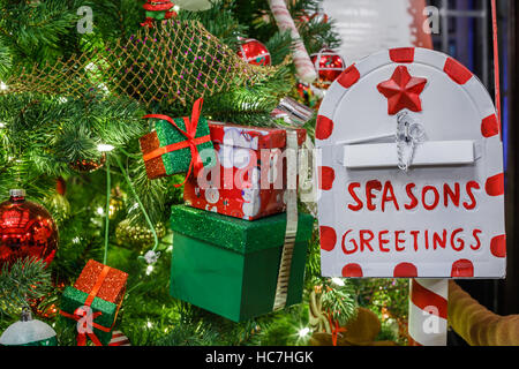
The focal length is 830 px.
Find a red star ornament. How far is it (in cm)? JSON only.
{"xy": [403, 91], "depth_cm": 98.6}
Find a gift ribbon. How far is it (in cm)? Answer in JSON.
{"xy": [290, 220], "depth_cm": 110.5}
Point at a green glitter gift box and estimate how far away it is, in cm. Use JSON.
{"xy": [234, 261], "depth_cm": 108.4}
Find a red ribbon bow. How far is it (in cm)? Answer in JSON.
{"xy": [187, 143], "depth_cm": 107.7}
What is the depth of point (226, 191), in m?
1.09
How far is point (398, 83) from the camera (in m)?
0.99
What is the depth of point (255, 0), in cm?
138.5
